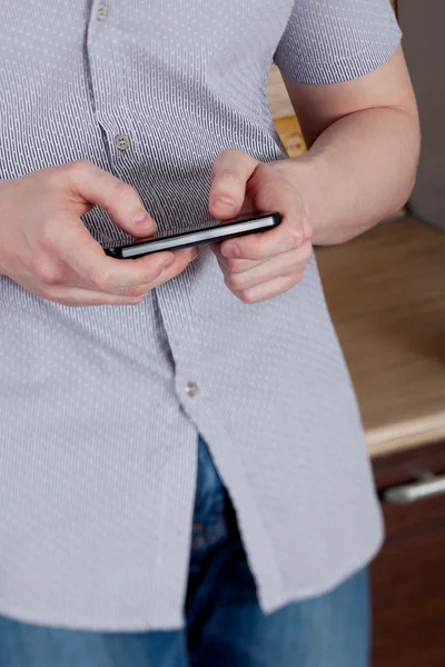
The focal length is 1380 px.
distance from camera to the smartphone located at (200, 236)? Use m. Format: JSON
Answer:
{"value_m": 1.062}
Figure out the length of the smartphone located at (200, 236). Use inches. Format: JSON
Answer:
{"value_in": 5.4}
